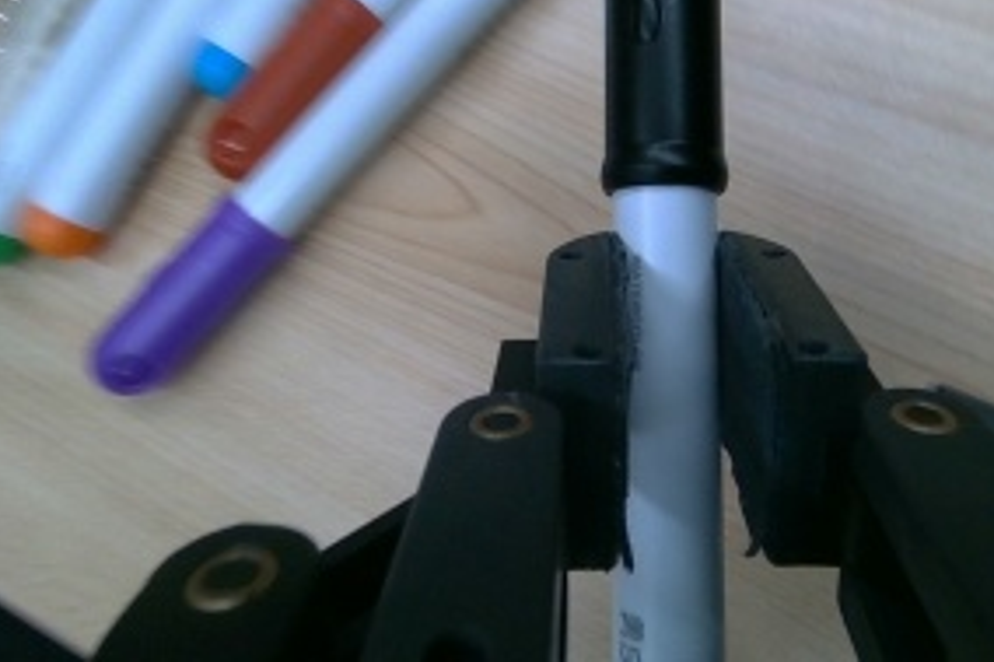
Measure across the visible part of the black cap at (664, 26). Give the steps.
Actual size ~ 1.6 cm
Edges: (607, 26), (719, 26)
Apparent size = 719 - 607 = 112 px
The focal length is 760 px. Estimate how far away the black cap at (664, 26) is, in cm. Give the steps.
Depth = focal length * actual size / apparent size = 760 * 1.6 / 112 = 10.9 cm
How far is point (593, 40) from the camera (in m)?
0.17
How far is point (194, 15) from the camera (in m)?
0.17
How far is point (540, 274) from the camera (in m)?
0.16
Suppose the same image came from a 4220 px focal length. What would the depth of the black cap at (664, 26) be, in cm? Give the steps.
Depth = focal length * actual size / apparent size = 4220 * 1.6 / 112 = 60.3 cm
